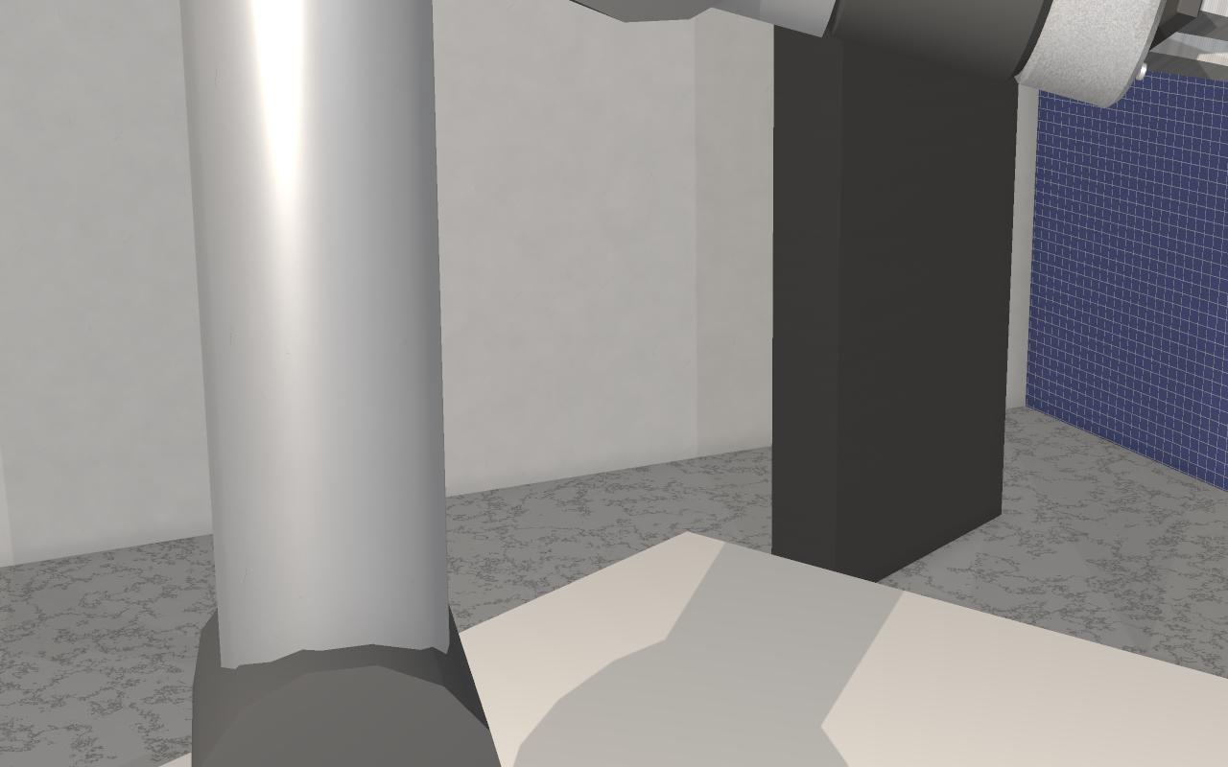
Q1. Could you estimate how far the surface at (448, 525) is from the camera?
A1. Approximately 3.75 m

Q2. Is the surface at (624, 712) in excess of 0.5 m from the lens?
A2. Yep

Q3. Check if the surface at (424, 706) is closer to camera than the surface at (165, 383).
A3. Yep

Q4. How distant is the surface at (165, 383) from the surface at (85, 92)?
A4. Approximately 0.57 m

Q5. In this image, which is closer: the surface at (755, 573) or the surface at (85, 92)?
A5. The surface at (755, 573)

